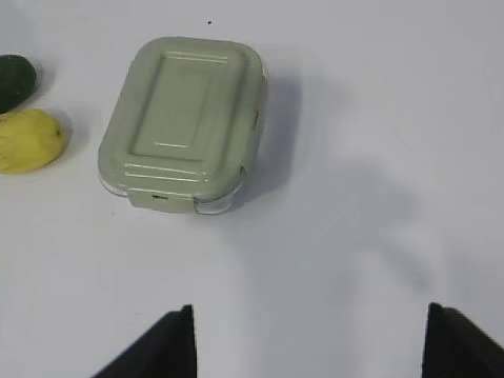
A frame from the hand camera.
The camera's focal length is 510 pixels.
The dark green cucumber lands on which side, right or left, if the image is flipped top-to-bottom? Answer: left
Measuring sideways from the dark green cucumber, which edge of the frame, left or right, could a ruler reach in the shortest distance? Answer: left
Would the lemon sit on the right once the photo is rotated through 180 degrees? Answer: yes
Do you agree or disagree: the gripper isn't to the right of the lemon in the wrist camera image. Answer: disagree
